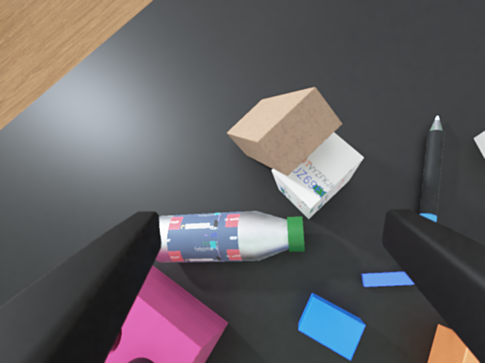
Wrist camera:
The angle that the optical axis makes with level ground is 72 deg.
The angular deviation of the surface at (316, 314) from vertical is 90 deg.
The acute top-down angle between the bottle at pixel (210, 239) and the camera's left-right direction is 2 deg.
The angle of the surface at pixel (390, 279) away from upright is 90 deg.
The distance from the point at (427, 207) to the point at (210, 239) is 0.187 m.
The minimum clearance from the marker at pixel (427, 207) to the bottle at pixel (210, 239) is 0.098 m.
